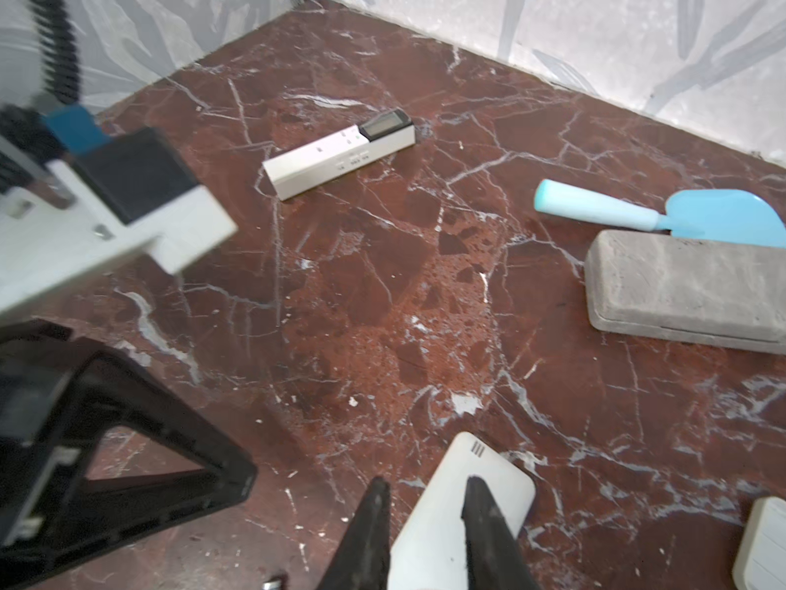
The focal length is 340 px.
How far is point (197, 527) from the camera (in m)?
0.202
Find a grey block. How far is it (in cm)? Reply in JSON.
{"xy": [760, 299], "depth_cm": 22.4}
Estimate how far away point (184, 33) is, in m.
0.507
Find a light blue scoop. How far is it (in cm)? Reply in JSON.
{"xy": [728, 216], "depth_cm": 28.3}
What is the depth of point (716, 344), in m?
0.242
